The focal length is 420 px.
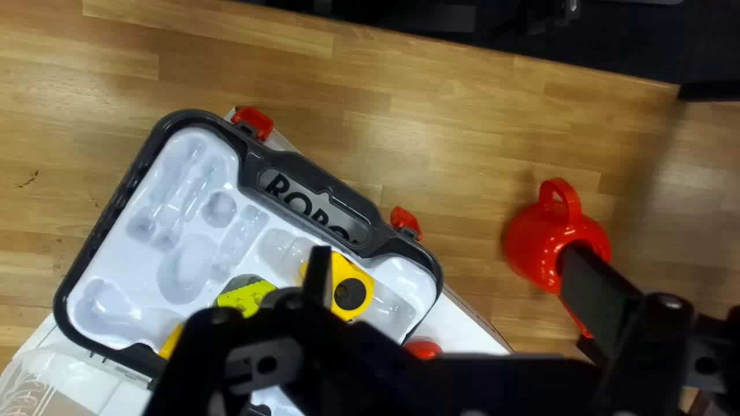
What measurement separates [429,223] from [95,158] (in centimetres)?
39.5

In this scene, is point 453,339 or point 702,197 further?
point 702,197

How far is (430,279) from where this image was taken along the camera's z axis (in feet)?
1.267

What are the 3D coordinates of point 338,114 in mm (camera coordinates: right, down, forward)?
(-37, -114, 502)

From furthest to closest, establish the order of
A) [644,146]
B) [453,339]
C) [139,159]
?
[644,146], [453,339], [139,159]

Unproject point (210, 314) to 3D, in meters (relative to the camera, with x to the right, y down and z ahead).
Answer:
(-0.040, 0.026, 0.106)

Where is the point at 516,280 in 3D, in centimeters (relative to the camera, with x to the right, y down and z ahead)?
(20.2, 9.7, 58.4)

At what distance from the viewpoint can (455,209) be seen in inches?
21.62

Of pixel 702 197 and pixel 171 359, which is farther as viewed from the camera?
pixel 702 197

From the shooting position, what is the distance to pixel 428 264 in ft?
1.269

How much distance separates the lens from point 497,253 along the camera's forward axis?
570mm

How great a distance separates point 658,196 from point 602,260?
0.541 meters

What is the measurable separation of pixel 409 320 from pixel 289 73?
0.299m

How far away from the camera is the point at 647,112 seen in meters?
0.550

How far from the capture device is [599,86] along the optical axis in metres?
0.534

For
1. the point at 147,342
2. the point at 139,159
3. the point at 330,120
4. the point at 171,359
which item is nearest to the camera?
the point at 171,359

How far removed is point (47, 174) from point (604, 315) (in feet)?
1.789

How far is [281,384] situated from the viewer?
117 millimetres

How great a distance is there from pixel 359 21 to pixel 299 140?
0.151 metres

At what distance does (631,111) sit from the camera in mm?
548

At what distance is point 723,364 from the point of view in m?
0.112

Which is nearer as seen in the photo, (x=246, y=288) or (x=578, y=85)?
(x=246, y=288)

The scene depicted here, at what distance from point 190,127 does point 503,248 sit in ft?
1.360
